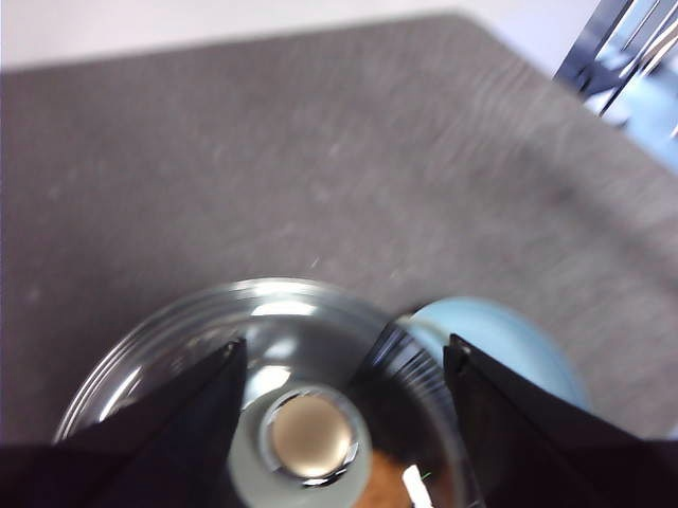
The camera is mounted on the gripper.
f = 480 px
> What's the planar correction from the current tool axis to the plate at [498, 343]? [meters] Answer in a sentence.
To center the plate at [498, 343] on the tool axis, the gripper moves 0.162 m to the right and 0.197 m down.
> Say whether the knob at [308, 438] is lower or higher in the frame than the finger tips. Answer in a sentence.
The knob at [308, 438] is lower in the frame.
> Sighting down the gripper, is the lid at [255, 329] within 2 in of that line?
No.
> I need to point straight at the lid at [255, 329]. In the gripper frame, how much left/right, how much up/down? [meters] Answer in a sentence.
The alignment correction needed for the lid at [255, 329] in the gripper frame is 0.067 m to the left and 0.104 m down.
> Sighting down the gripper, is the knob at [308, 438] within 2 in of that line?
No.
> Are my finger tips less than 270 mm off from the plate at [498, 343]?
No.
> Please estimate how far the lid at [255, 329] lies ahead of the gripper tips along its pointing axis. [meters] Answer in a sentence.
Along the tool axis, the lid at [255, 329] sits beyond the tool tip by 0.196 m.
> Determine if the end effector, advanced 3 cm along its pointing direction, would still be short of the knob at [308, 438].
Yes.
